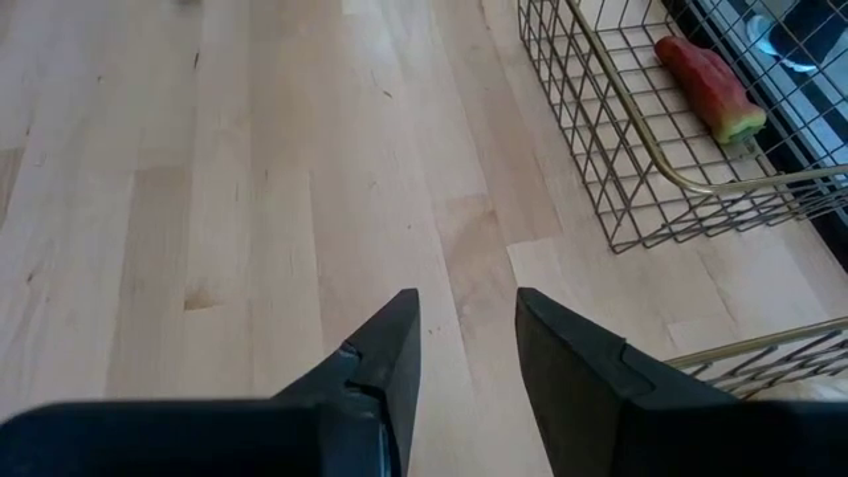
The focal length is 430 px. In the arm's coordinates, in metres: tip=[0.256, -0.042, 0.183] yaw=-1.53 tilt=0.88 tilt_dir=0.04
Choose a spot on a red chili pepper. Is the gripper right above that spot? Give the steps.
Red chili pepper: at (710, 86)
Spot straight below the gripper: (439, 415)
Gap right in the picture ≈ 0.228 m
Gap up in the picture ≈ 0.248 m
Picture right, in the arm's axes = (cos(yaw), sin(yaw)) = (cos(-1.53), sin(-1.53)) = (0.041, -0.999)
Picture up, in the arm's axes = (-sin(yaw), cos(yaw)) = (0.999, 0.041)
Move = gap right × picture right + gap up × picture up = 0.228 × (0.041, -0.999) + 0.248 × (0.999, 0.041) = (0.257, -0.218) m
Target = tip + move = (0.256, -0.042) + (0.257, -0.218) = (0.513, -0.260) m
Distance to move = √(0.257² + (-0.218)²) = 0.337 m
Lined up (within 0.02 m)? 0.337 ≥ 0.02, so no
